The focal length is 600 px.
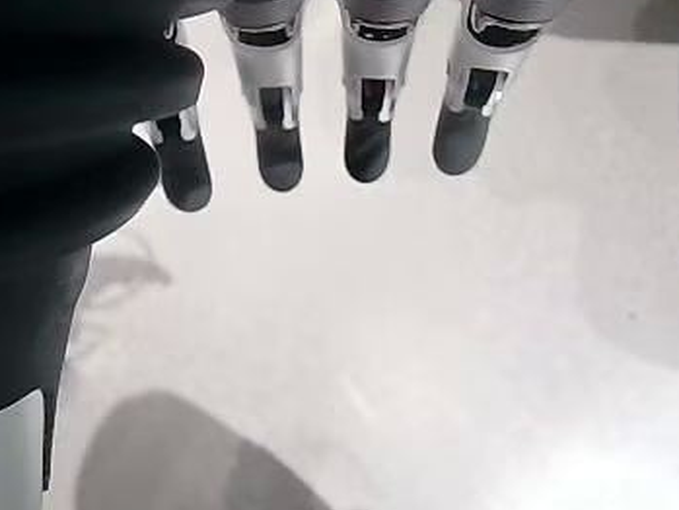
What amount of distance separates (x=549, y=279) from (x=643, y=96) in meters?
0.208

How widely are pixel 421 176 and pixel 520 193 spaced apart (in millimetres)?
97

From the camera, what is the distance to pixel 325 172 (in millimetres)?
608

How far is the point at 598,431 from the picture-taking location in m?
0.520

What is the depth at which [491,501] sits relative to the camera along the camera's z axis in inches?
20.22

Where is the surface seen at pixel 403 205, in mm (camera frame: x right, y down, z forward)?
(63, -48, 592)

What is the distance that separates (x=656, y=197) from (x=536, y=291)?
0.475 ft

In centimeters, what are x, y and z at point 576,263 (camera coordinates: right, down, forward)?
(22.0, 0.9, 55.9)

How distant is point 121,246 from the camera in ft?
1.974

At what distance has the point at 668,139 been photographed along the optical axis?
58.1 centimetres

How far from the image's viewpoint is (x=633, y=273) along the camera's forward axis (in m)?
0.552

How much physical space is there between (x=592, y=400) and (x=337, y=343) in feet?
0.755

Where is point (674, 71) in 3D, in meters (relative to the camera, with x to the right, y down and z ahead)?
(0.328, -0.180, 0.598)

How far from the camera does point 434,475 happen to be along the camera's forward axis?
52.3 cm

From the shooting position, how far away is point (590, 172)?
1.907ft

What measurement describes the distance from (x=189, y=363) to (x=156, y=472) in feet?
0.335

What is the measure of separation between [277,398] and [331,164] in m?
0.238

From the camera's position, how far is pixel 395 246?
581 mm
